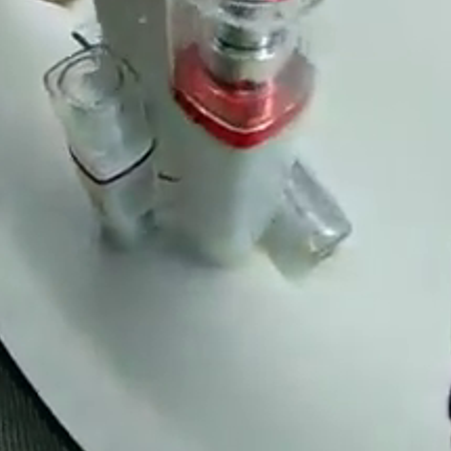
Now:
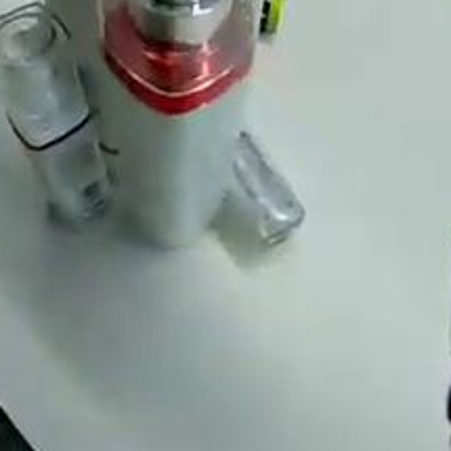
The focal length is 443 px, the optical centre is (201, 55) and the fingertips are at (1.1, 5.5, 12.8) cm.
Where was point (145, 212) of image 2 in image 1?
[200, 234]
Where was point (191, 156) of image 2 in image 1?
[251, 183]
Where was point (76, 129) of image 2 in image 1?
[140, 161]
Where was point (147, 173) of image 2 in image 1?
[206, 198]
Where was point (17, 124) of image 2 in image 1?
[82, 160]
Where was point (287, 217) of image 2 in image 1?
[335, 233]
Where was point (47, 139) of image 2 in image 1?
[112, 173]
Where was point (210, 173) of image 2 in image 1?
[265, 196]
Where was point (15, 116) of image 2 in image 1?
[80, 152]
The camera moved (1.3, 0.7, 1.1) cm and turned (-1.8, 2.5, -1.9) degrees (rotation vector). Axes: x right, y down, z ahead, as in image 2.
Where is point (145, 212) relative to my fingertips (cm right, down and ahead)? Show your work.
In image 1: (200, 234)
Lens distortion: too large to triangulate
Depth ≈ 18.7 cm
Right of the camera ≈ -2.5 cm
Down from the camera ≈ 7.0 cm
From the fingertips = (right, down, depth) − fingertips = (-2.5, 7.0, 18.7) − (1.1, 5.5, 12.8) = (-3.6, 1.5, 5.9) cm
If I closed now, would that point be between the fingertips? no
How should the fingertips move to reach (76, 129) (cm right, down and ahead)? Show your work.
In image 1: (140, 161)
Lens distortion: too large to triangulate
Depth ≈ 15.7 cm
Right of the camera ≈ -4.6 cm
Down from the camera ≈ 2.7 cm
From the fingertips = (right, down, depth) − fingertips = (-4.6, 2.7, 15.7) − (1.1, 5.5, 12.8) = (-5.7, -2.8, 2.9) cm
If I closed now, would that point be between the fingertips? no
